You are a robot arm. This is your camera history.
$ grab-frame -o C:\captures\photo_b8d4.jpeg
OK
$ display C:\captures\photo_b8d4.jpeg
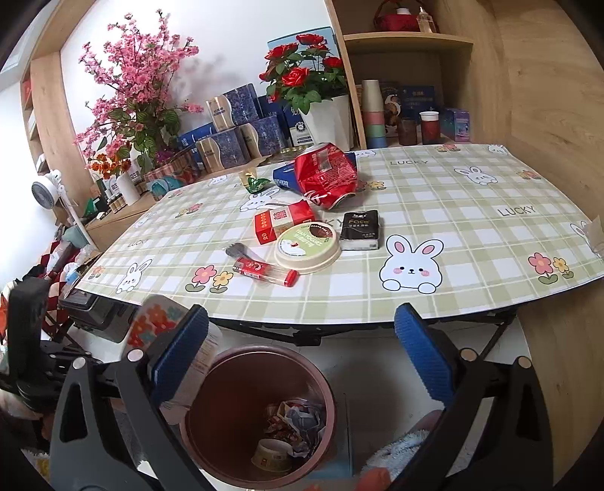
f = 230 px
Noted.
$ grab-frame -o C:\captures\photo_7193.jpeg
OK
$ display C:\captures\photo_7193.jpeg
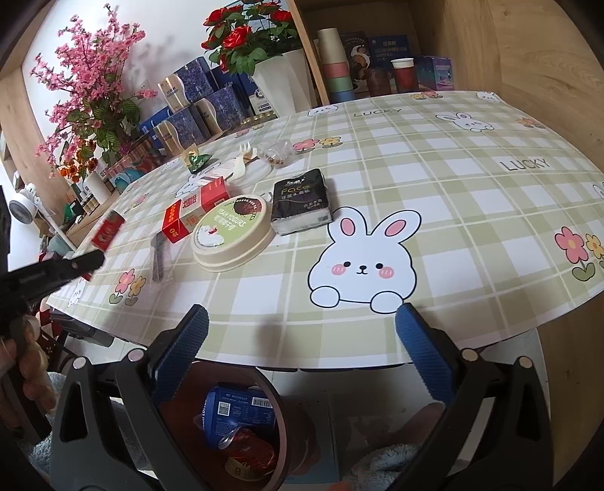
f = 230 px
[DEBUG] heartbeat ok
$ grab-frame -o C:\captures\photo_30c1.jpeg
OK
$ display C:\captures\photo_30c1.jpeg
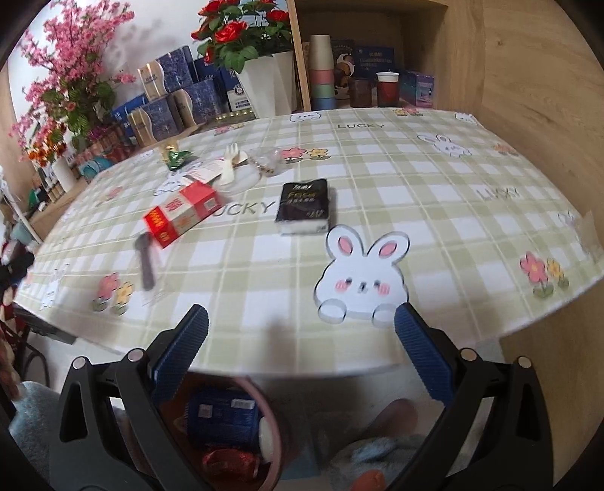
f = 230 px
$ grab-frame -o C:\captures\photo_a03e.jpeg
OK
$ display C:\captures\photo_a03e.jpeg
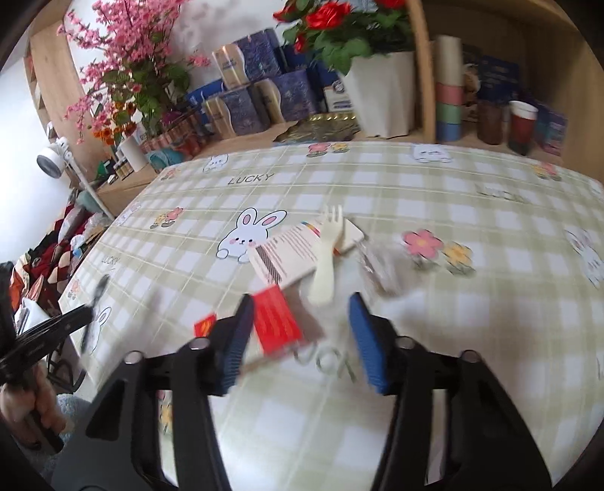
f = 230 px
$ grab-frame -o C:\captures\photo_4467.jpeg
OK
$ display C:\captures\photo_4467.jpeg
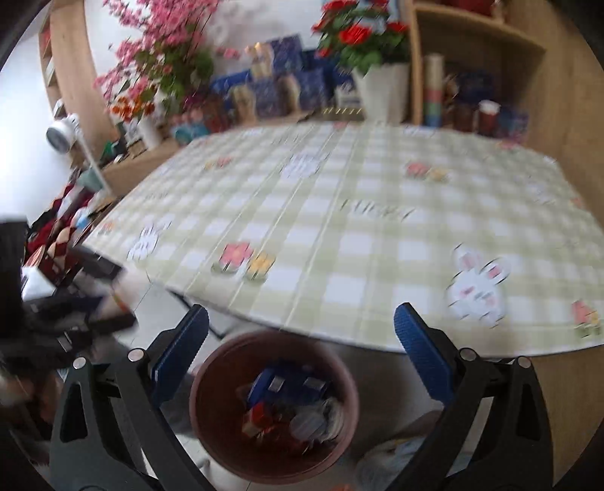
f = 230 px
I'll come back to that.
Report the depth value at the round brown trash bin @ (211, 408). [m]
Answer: ~0.310 meters
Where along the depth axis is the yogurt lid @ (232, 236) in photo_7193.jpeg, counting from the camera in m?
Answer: ~0.184 meters
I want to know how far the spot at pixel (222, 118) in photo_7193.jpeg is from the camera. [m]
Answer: ~0.761 meters
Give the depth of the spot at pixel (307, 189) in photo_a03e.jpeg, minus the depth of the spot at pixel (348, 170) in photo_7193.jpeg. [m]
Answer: 0.089 meters
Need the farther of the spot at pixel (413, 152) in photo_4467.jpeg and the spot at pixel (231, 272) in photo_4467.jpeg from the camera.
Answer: the spot at pixel (413, 152) in photo_4467.jpeg
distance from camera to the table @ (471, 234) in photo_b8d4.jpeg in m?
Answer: ~0.250 meters
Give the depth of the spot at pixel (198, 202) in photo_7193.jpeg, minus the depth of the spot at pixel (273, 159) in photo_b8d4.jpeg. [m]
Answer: -0.602 meters
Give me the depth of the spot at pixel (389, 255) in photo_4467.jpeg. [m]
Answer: ~0.237 meters
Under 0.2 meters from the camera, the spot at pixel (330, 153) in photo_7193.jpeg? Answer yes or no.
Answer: no
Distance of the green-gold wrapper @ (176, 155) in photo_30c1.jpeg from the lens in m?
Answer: ~0.381 meters
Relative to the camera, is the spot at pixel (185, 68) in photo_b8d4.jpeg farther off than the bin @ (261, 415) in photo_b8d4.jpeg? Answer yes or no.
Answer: yes
